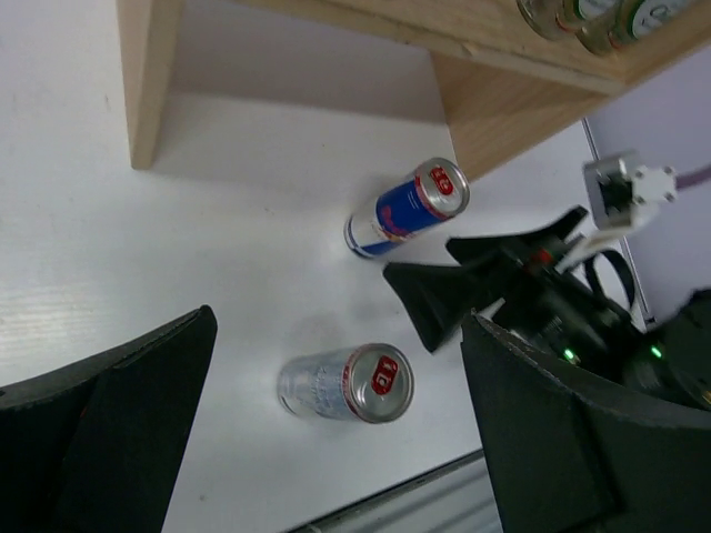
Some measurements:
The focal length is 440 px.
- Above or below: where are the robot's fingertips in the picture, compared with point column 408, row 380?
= above
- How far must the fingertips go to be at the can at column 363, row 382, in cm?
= 14.1
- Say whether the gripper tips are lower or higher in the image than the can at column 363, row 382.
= higher
